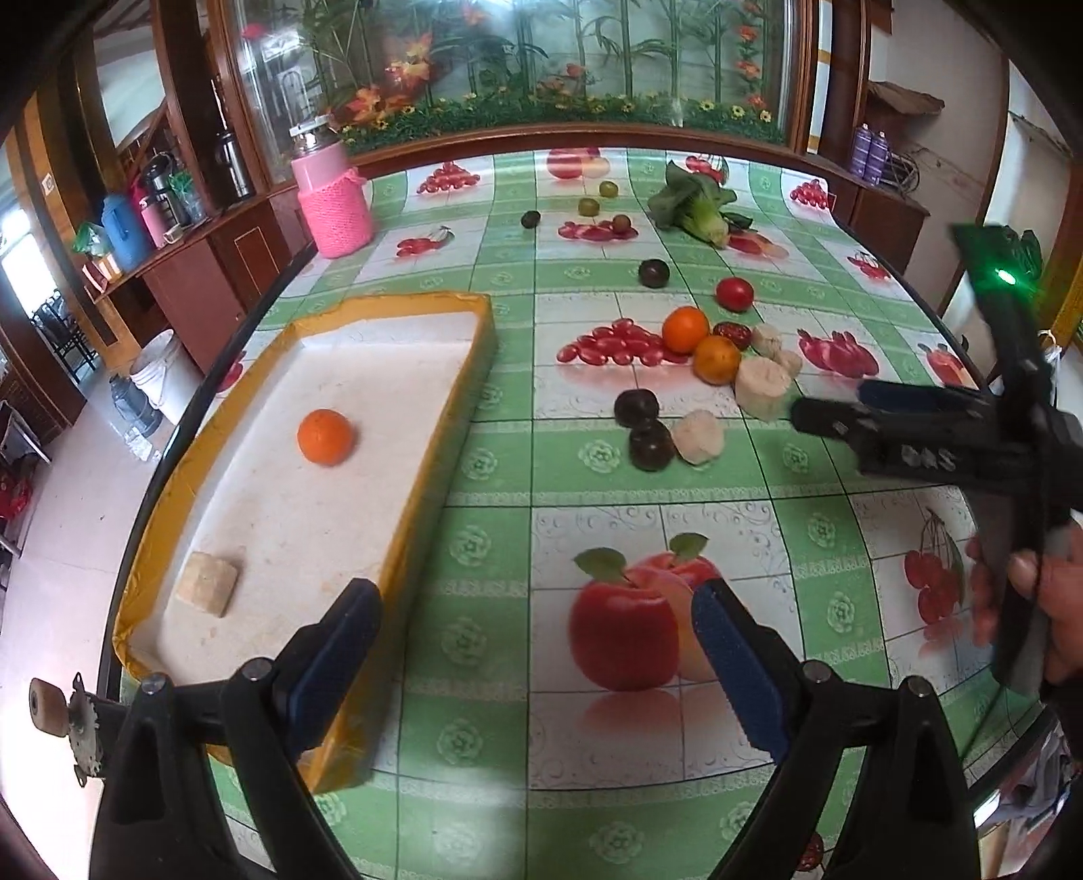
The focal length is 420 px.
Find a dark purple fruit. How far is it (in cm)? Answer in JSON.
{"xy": [637, 405], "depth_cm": 22.9}
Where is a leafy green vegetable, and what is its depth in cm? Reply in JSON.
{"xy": [690, 200], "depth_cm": 36.6}
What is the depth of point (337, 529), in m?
0.215
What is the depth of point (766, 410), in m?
0.232
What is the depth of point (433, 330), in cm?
28.8
